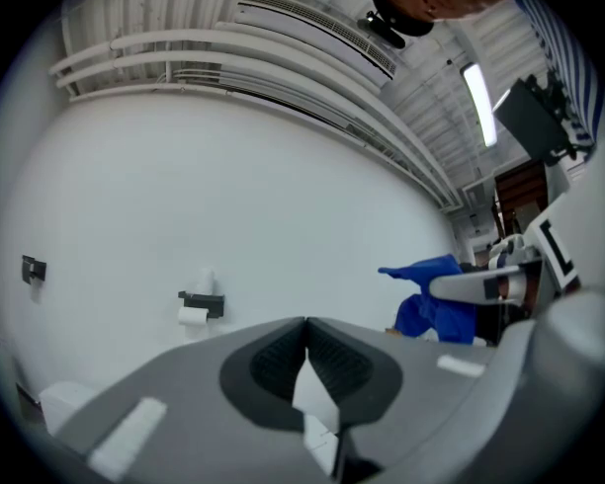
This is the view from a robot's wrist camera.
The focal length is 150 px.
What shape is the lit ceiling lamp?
The lit ceiling lamp is long and narrow, like a bar.

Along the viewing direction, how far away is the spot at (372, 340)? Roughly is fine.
about 7 cm

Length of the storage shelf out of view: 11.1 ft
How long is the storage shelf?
11.1 ft

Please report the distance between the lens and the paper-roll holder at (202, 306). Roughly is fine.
about 50 cm

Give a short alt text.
A fisheye view past gray gripper jaws toward a white wall, with pipes overhead and a person at the upper right.

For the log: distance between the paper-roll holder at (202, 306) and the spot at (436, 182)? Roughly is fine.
about 330 cm

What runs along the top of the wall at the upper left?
White pipes

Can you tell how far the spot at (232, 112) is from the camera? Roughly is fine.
about 90 cm

